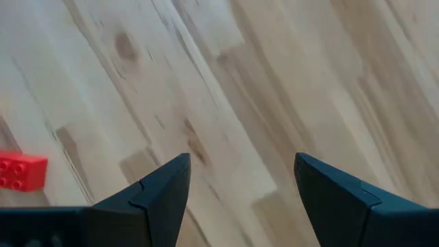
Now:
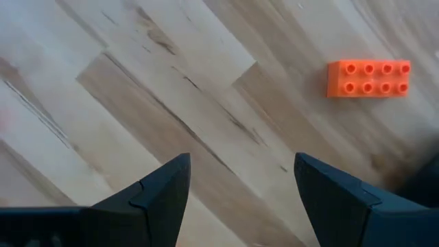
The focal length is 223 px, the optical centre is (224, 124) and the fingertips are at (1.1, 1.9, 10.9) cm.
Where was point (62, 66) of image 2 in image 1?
[110, 150]
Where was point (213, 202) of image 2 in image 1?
out of view
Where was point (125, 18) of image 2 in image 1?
[172, 124]
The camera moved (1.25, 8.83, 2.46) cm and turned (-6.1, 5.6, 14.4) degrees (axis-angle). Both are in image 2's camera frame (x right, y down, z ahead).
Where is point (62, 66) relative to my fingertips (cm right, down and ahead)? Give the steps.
Same point in image 1: (110, 150)
Lens distortion: small
Without the rotation = (110, 150) rotated by (6.1, -5.6, -14.4) degrees = (91, 159)
Shift in y = 159 - 66 = 93 px
Pixels from centre = 159 - 124 = 35 px
Depth = (focal length * move down - pixels from centre * move ahead) / shift = (223 * 8.83 - 35 * 2.46) / 93 = (1969.09 - 86.1) / 93 = 1882.99 / 93 = 20.2 cm
Right of the camera: about -14.9 cm
Down from the camera: about -5.3 cm
Offset = (right, down, depth) - fingertips = (-14.9, -5.3, 20.2) - (1.1, 1.9, 10.9) = (-16.0, -7.2, 9.3) cm
Would the fingertips close on that exact spot? no
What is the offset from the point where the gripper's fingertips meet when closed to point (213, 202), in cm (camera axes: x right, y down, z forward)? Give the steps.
Same point in image 1: out of view, so can't triangulate
Depth: about 22.5 cm
Right of the camera = (x - centre x) * depth / focal length = (213 - 224) * 22.5 / 223 = -1.1 cm
Down from the camera = (y - centre y) * depth / focal length = (202 - 124) * 22.5 / 223 = 7.9 cm
Offset = (right, down, depth) - fingertips = (-1.1, 7.9, 22.5) - (1.1, 1.9, 10.9) = (-2.2, 6.0, 11.6) cm
Would the fingertips close on that exact spot? no
